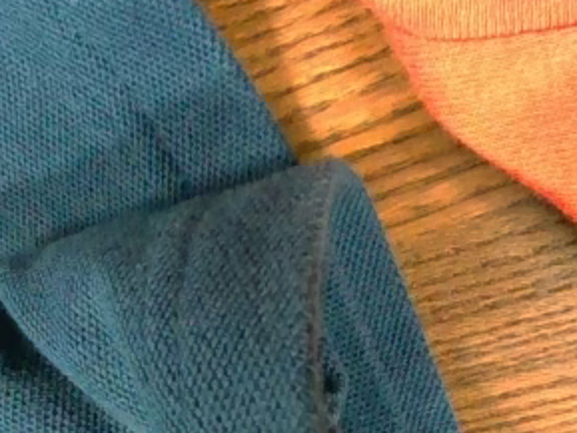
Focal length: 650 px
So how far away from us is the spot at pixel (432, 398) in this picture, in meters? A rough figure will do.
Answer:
Roughly 0.10 m.
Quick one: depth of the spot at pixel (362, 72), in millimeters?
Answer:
Roughly 99 mm.
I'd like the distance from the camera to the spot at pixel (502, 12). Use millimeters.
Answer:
Roughly 79 mm.
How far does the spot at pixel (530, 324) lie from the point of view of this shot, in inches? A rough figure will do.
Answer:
Roughly 4 in.
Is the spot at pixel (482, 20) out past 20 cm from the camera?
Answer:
No.
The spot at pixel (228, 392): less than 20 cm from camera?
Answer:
Yes.
